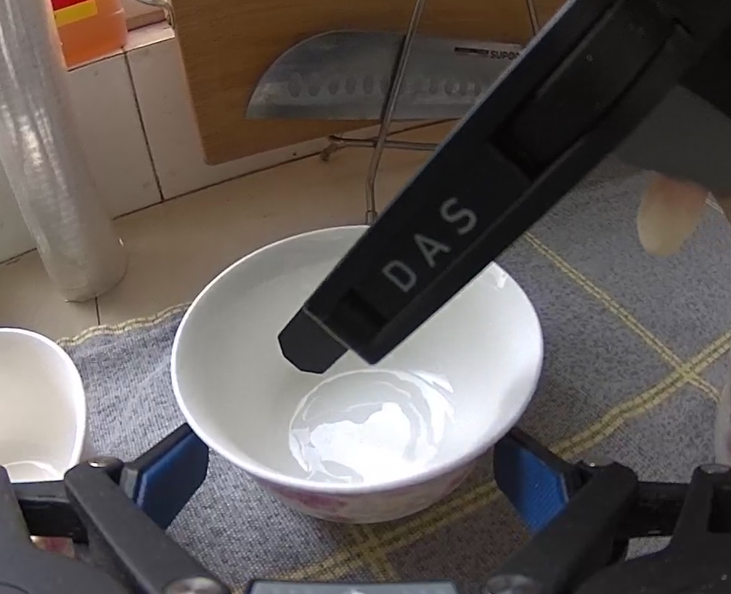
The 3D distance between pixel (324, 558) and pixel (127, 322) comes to 15.2 cm.
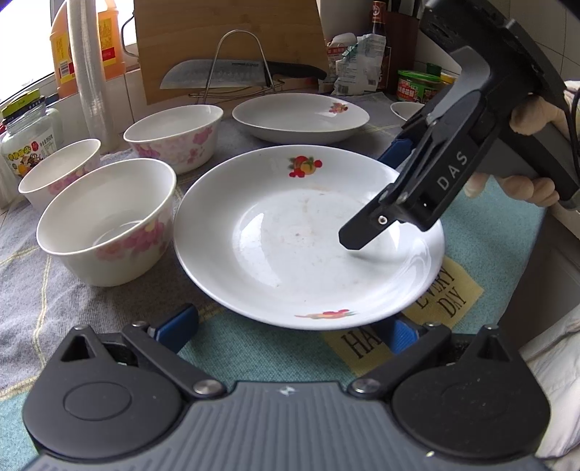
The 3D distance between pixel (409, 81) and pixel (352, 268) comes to 52.1 cm.
